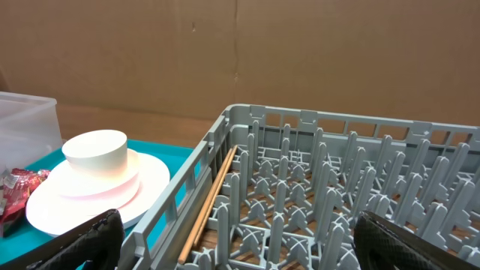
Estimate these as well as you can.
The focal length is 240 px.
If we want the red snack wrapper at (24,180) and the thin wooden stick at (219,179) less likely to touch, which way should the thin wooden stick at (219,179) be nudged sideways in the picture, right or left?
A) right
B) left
A)
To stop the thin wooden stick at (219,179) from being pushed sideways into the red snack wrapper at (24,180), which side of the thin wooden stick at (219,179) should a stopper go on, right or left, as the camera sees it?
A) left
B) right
A)
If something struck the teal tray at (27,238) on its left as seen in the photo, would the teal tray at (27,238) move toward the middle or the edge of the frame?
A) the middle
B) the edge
A)
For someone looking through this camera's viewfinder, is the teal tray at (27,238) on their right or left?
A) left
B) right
A)
